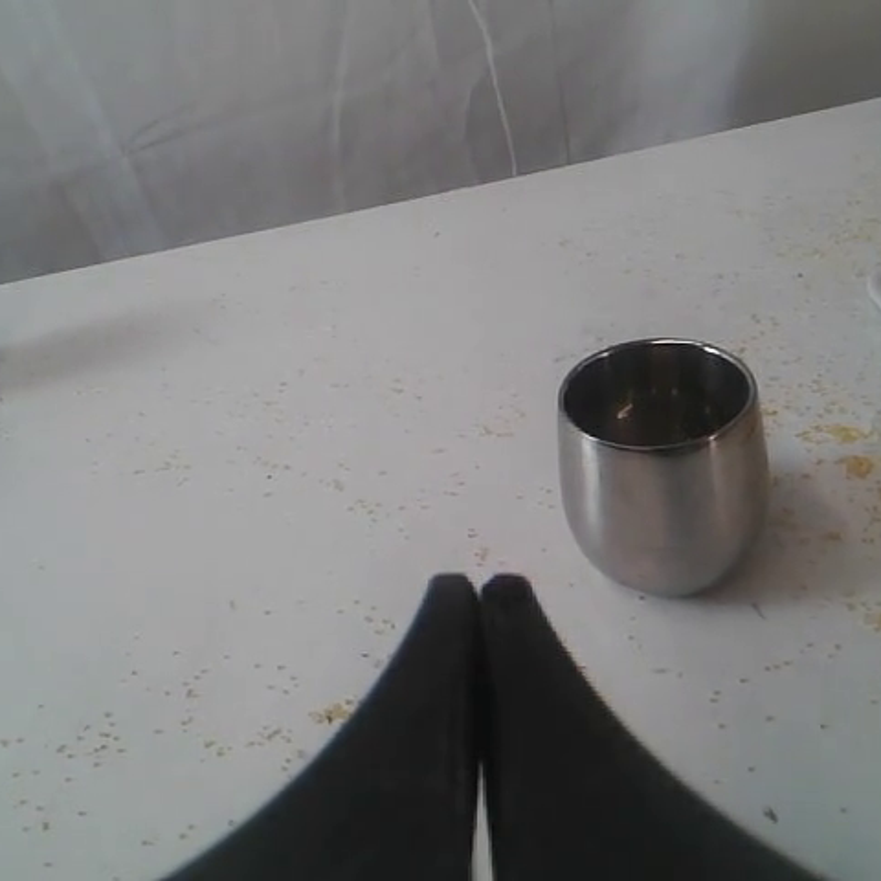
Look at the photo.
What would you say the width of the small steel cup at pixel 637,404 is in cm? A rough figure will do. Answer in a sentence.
To grasp the small steel cup at pixel 637,404, the gripper must open about 7 cm.
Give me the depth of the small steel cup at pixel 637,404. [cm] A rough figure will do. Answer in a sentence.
Looking through the camera, the small steel cup at pixel 637,404 is about 34 cm away.
